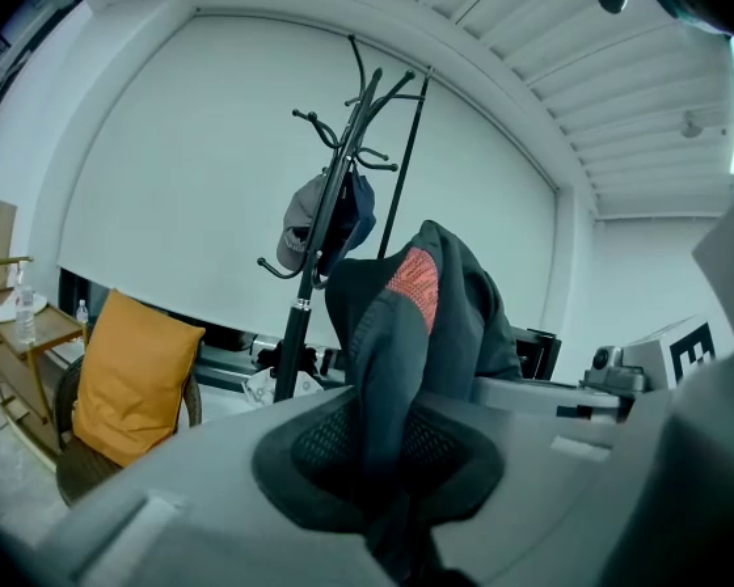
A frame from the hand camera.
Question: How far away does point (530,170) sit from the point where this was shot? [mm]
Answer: 1270 mm

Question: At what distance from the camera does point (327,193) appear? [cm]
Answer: 42.0 cm

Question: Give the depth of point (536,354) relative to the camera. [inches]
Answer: 21.5 in

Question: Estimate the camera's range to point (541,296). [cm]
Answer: 143.8 cm

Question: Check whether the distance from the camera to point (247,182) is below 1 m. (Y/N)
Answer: Y

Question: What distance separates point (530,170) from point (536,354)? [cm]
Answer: 171.4 cm

